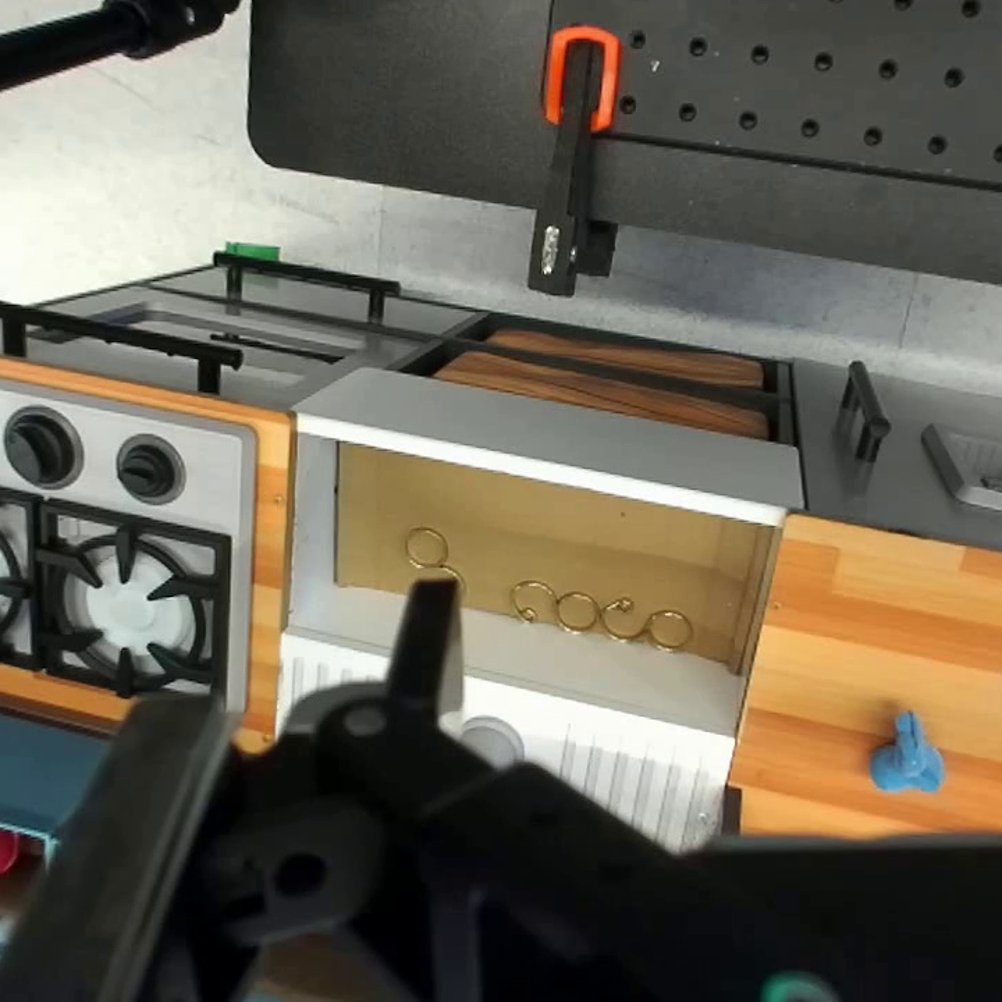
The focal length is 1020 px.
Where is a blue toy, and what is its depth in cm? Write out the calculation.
Pixel: (906, 763)
Opposite edges: (908, 711), (908, 788)
Size in the image = 788 − 711 = 77 px
Actual size ≈ 4.9 cm
Distance from the camera = focal length × actual size ÷ size in the image = 1020 × 4.9 ÷ 77 = 64.9 cm
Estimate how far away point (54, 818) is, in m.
0.663
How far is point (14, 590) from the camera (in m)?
0.761
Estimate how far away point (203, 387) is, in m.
0.764
